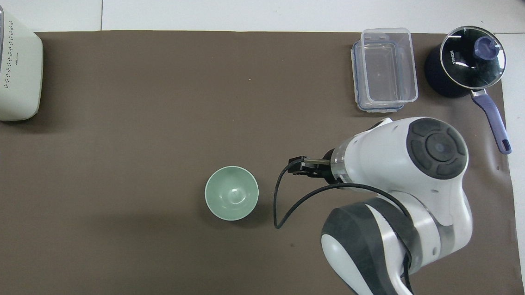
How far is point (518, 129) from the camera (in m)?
0.870
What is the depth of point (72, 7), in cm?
91.6
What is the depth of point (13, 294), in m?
0.811
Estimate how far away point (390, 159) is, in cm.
36.0
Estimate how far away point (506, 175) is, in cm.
84.7
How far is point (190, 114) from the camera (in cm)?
87.7
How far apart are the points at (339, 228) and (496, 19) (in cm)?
97.1
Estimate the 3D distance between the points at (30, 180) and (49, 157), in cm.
7.7
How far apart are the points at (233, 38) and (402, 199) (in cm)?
68.2
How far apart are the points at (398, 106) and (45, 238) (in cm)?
101.6
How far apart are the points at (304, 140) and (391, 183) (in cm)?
49.9
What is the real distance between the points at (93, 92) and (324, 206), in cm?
70.7
